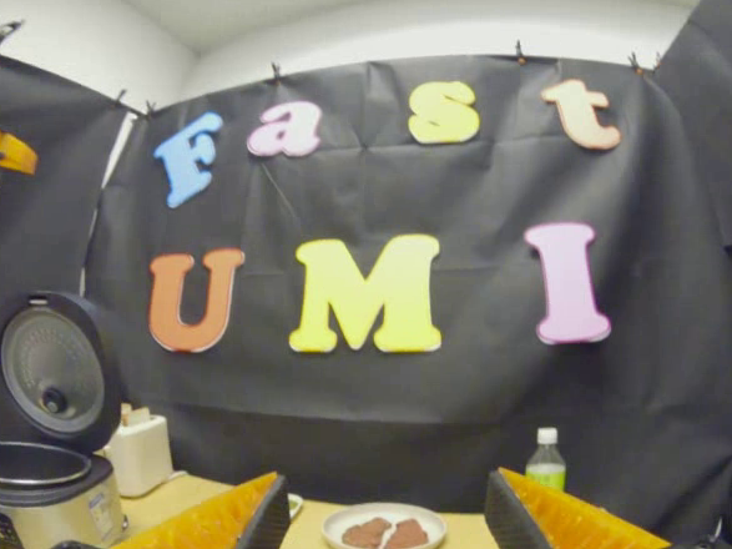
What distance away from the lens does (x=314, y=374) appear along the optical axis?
90.2cm

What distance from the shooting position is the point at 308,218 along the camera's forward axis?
1.056 metres

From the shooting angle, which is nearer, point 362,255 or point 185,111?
point 362,255

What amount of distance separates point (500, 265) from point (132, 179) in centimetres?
123.3

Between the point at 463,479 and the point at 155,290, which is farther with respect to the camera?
the point at 155,290

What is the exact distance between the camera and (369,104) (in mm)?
1158

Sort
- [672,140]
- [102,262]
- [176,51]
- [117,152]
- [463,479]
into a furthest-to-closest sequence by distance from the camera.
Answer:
[176,51]
[117,152]
[102,262]
[672,140]
[463,479]

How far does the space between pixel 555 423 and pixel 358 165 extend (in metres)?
0.898

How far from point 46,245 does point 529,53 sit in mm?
1747

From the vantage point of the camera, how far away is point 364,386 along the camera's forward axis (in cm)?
86.7

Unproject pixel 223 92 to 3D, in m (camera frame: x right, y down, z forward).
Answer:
(-0.536, -0.795, 1.308)

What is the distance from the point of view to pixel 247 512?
0.357 ft

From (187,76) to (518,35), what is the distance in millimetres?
2170

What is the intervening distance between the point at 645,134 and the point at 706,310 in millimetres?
604

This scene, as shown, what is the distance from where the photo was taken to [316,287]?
0.987 meters

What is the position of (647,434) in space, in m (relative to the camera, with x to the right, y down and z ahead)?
(0.625, 0.380, 0.654)

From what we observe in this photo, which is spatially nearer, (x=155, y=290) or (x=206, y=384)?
(x=206, y=384)

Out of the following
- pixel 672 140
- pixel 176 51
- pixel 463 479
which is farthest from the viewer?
pixel 176 51

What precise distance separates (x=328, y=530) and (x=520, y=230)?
0.834 meters

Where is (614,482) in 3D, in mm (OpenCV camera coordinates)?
(549, 499, 640)

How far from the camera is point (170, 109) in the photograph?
1.334 metres

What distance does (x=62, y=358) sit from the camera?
1.472 ft

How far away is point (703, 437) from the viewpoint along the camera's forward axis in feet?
1.948
